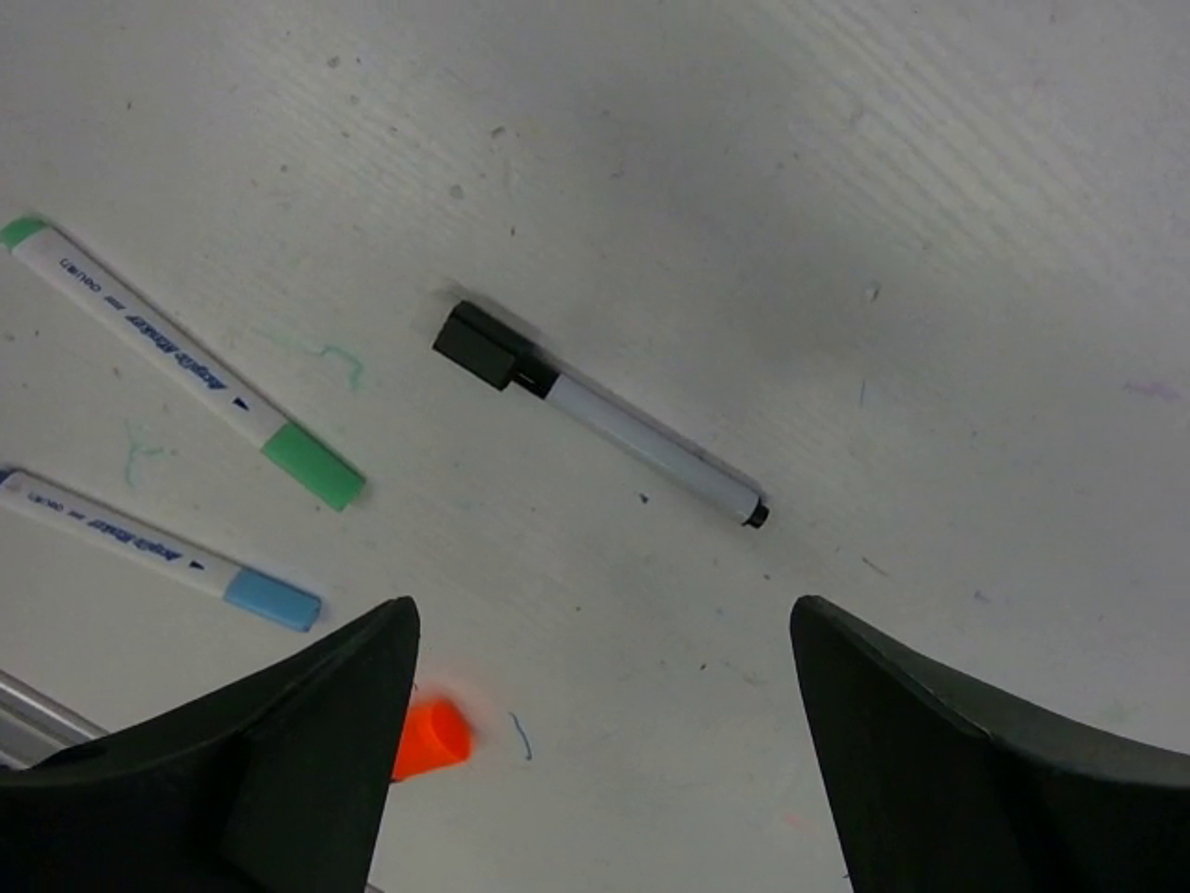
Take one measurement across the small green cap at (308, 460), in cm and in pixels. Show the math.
Actual size ≈ 3.0 cm
Edge pixels: (274, 435), (354, 496)
Size in the image = √((354 - 274)² + (496 - 435)²) = 101 px
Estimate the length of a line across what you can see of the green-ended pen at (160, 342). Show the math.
Actual size ≈ 12.2 cm
Edge pixels: (10, 223), (354, 496)
Size in the image = √((354 - 10)² + (496 - 223)²) = 439 px
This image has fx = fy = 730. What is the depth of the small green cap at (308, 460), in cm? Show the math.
Distance from the camera = focal length · actual size / size in the image = 730 · 3.0 / 101 = 21.7 cm
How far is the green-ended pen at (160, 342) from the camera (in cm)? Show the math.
Distance from the camera = focal length · actual size / size in the image = 730 · 12.2 / 439 = 20.3 cm
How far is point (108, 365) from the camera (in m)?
0.231
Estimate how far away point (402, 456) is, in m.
0.228
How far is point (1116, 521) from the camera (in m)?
0.199
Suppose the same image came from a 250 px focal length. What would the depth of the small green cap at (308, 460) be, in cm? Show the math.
Distance from the camera = focal length · actual size / size in the image = 250 · 3.0 / 101 = 7.4 cm
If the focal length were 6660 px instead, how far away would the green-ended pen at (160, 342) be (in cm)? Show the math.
Distance from the camera = focal length · actual size / size in the image = 6660 · 12.2 / 439 = 185.1 cm
